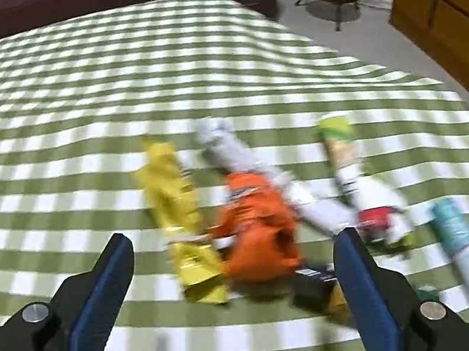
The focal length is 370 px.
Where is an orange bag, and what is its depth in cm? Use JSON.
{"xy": [258, 218], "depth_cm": 15.7}
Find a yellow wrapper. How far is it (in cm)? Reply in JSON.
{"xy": [169, 192], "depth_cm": 18.5}
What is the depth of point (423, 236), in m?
0.184
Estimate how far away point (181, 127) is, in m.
0.252
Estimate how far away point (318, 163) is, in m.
0.229
